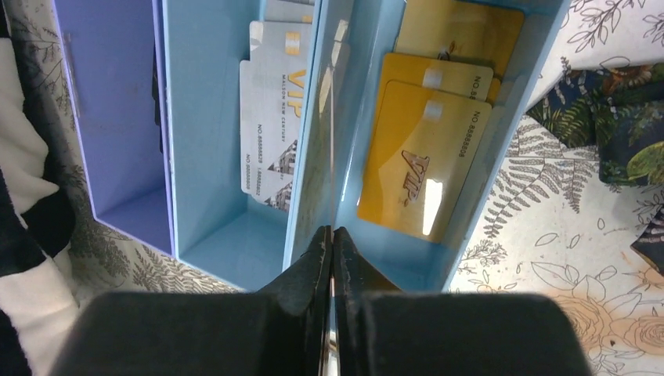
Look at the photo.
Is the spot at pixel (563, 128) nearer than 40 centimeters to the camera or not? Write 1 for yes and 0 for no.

1

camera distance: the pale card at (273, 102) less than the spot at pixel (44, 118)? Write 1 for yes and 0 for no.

1

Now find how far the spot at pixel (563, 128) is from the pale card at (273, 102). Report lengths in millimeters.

152 millimeters.

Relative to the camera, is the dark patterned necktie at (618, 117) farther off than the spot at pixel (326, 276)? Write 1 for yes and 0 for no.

1

